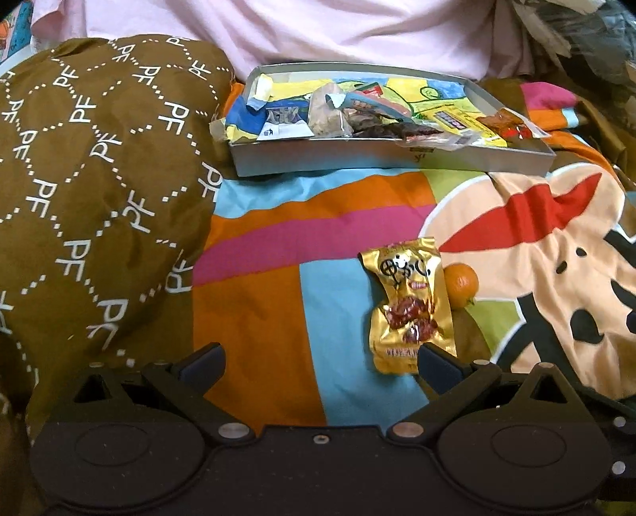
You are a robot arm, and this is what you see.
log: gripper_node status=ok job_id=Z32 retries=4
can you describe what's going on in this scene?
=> a black gripper is reaching over a colourful cartoon-print fabric, with a shiny packet and a small round orange fruit lying in front of it. behind them is a shallow box holding assorted wrapped items, and a brown patterned pillow or cushion sits on the left.
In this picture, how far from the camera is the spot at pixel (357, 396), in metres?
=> I'd estimate 0.157 m.
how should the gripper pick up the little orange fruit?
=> close gently around its sides so it doesn't get squashed or roll away.
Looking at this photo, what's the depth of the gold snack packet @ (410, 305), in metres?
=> Estimated at 0.188 m.
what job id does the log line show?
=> Z32
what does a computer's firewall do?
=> filters network traffic to block unwanted connections
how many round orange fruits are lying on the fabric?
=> there's just one.
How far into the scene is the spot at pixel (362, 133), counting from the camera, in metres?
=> The camera is 0.235 m from the spot at pixel (362, 133).
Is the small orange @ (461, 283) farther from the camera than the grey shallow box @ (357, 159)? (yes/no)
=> No.
